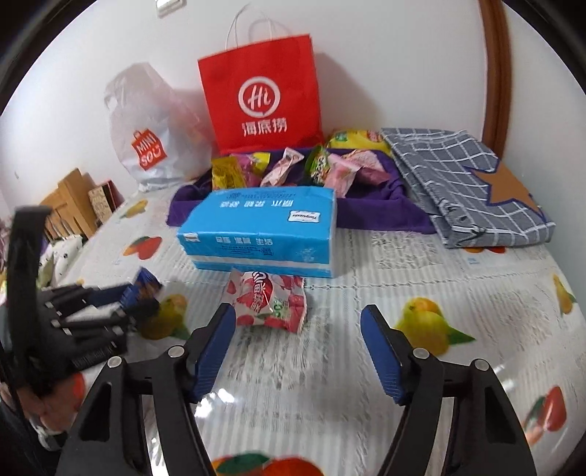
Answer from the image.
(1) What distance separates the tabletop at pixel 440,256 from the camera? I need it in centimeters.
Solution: 21.6 cm
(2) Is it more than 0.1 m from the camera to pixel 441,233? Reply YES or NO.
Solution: YES
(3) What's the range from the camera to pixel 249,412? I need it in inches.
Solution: 4.9 in
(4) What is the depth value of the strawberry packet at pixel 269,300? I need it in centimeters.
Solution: 17.7 cm
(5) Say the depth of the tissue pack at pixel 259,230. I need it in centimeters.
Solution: 19.0 cm
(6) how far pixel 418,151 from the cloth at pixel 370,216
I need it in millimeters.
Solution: 249 mm
